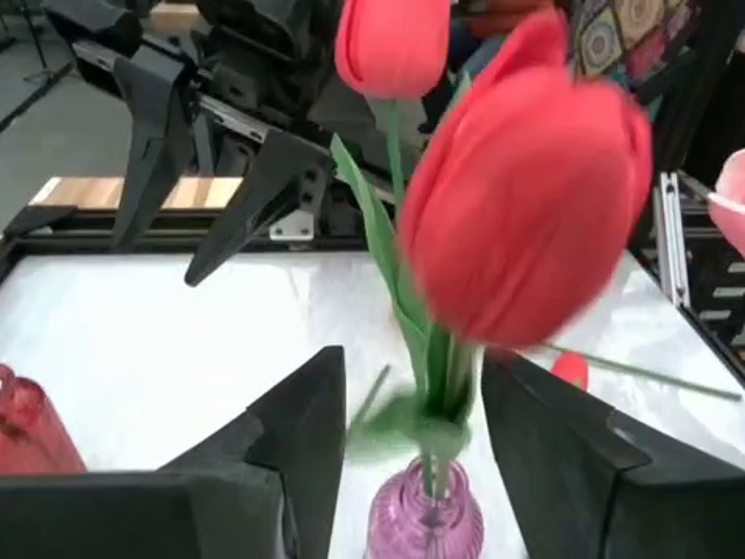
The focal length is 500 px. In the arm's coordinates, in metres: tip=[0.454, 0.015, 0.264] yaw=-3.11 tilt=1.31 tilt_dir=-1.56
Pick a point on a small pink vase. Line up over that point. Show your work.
Small pink vase: pixel (427, 514)
Where the gripper would land: below the picture
Offset right in the picture ~ 0.025 m
Offset up in the picture ~ 0.054 m
Picture right, in the arm's axes = (cos(yaw), sin(yaw)) = (cos(-3.11), sin(-3.11)) = (-1.000, -0.032)
Picture up, in the arm's axes = (-sin(yaw), cos(yaw)) = (0.032, -1.000)
Move = offset right * picture right + offset up * picture up = 0.025 * (-1.000, -0.032) + 0.054 * (0.032, -1.000) = (-0.023, -0.055) m
Target = tip + move = (0.454, 0.015) + (-0.023, -0.055) = (0.431, -0.040) m
Distance to move = sqrt((-0.023)**2 + (-0.055)**2) = 0.060 m
Already lined up (within 0.02 m)? 0.060 >= 0.02, so no
